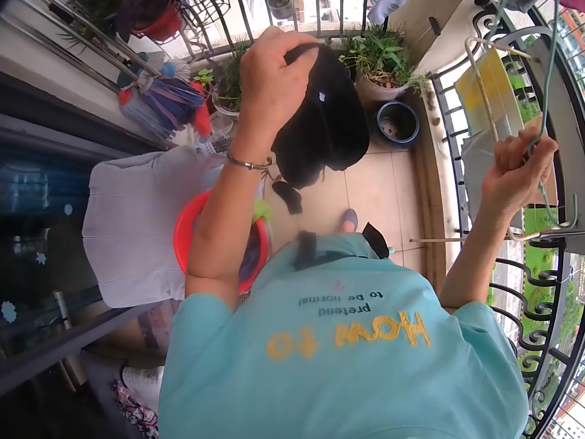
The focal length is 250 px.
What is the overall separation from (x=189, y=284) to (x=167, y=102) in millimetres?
890

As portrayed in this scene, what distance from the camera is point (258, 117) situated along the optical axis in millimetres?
207

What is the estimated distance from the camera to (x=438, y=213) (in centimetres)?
120.1

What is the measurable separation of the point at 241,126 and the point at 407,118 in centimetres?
135.0

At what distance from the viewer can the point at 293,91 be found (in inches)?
7.83

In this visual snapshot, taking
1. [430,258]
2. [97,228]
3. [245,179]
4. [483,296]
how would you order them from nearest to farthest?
1. [245,179]
2. [483,296]
3. [97,228]
4. [430,258]

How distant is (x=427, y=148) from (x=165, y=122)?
137.5cm

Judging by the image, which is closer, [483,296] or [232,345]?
[232,345]

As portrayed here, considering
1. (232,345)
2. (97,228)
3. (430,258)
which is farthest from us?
(430,258)

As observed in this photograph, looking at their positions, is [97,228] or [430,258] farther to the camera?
[430,258]

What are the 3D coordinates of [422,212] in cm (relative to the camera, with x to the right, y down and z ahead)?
(77.6, -4.4, 132.8)

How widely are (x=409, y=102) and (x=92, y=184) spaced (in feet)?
5.171

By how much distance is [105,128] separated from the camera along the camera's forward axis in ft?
2.731

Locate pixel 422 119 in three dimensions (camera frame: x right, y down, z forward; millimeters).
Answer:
(729, -574, 1176)

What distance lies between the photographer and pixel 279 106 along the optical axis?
20.2 cm

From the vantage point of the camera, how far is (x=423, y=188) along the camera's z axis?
1283 millimetres

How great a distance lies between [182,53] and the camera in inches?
51.47

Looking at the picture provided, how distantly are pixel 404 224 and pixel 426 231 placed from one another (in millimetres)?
146

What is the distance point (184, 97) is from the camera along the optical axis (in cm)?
88.0

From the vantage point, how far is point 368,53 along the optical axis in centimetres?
99.6

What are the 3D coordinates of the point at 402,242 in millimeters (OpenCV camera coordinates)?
(671, 141, 1389)

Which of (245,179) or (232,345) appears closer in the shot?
(232,345)

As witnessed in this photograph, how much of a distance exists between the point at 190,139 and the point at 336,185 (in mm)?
979
